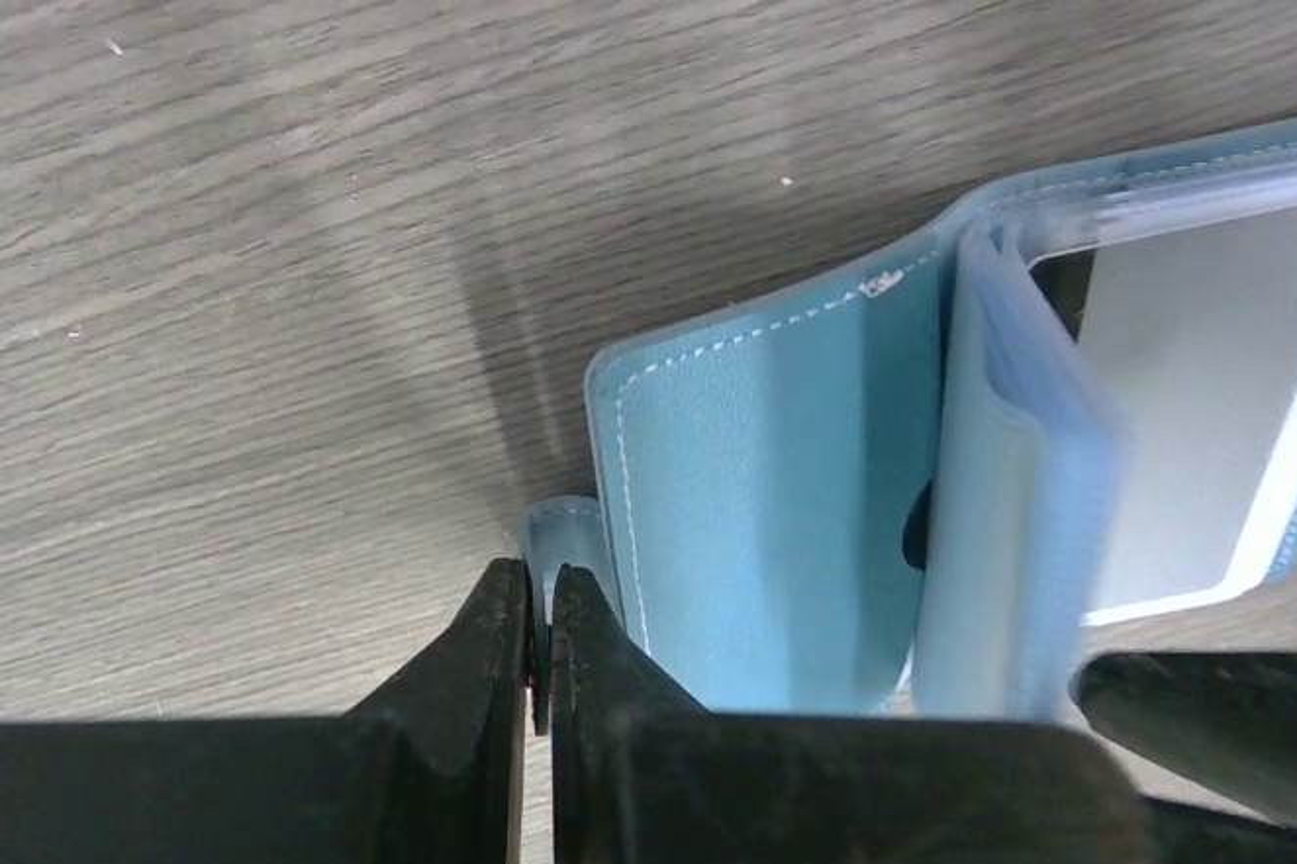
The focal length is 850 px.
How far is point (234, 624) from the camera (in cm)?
16.5
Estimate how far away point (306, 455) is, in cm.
14.7
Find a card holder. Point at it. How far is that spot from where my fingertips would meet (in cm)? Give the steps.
Where the fingertips would meet: pixel (534, 577), depth ≈ 14.9 cm
Card holder: pixel (776, 432), depth ≈ 13.4 cm
Forward = object depth - fingertip depth = 13.4 - 14.9 = -1.5 cm
Right of the fingertips ≈ 3.9 cm
Down from the fingertips ≈ -2.5 cm
Straight-line distance = √(forward² + right² + down²) = √((-1.5)² + 3.9² + (-2.5)²) = 4.9 cm
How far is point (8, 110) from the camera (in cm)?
11.2
